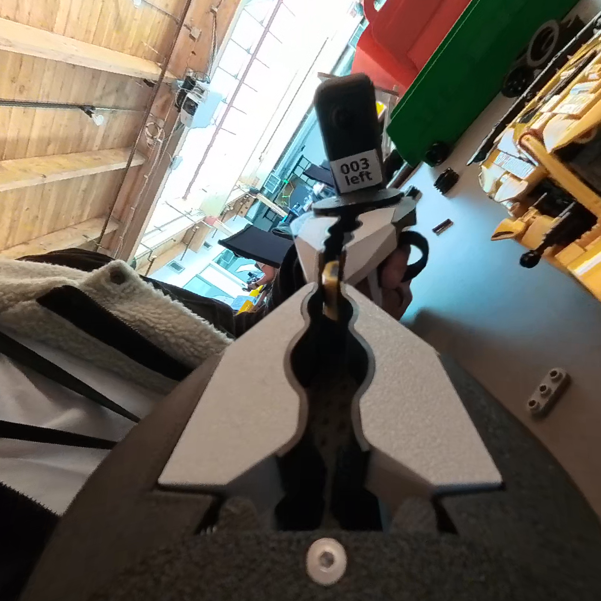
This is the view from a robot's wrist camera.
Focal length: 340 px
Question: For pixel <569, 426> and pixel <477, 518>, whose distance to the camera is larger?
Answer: pixel <569, 426>

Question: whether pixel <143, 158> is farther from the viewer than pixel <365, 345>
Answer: yes

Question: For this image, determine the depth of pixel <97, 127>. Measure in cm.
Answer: 457.3 cm

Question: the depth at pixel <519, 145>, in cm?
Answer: 16.7 cm

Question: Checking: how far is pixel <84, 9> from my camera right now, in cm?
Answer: 352.6 cm

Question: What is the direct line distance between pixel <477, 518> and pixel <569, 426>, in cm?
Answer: 10.6 cm

